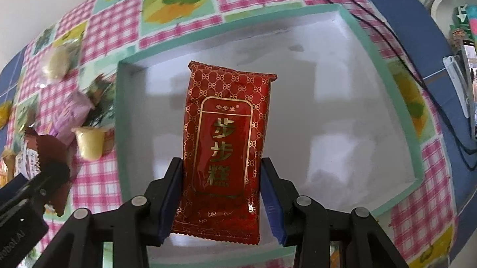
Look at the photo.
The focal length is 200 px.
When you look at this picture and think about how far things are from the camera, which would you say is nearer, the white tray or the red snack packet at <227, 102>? the red snack packet
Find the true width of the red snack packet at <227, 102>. 1.8 in
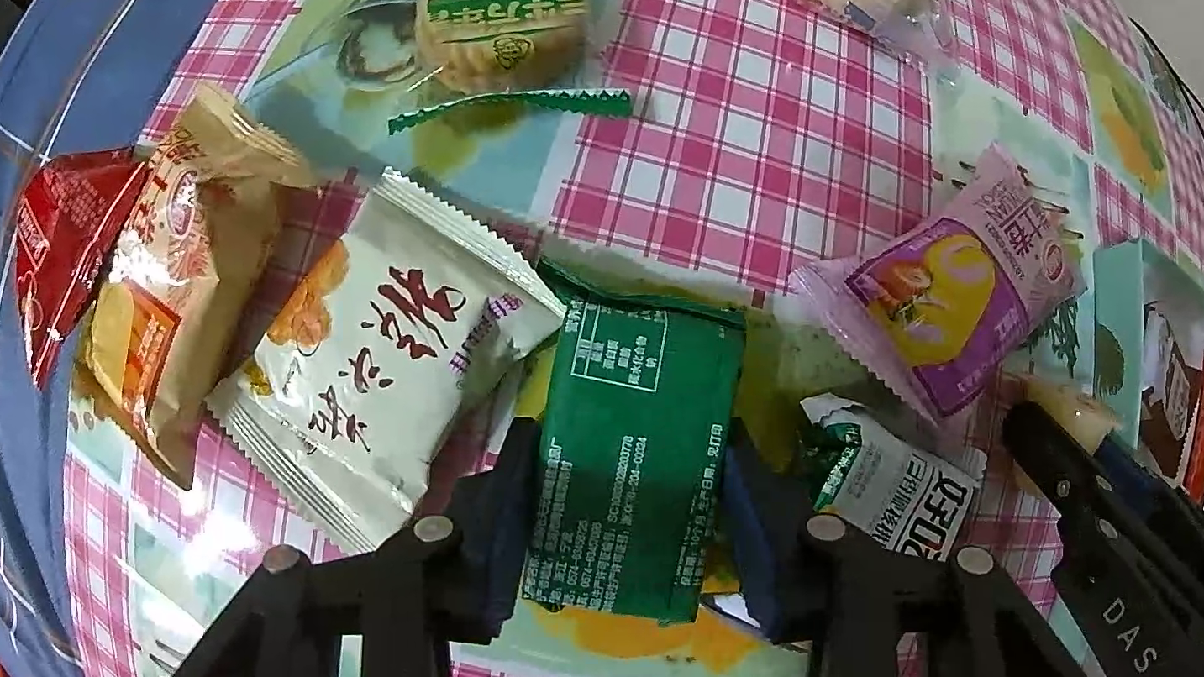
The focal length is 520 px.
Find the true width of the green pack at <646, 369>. 1.5 in
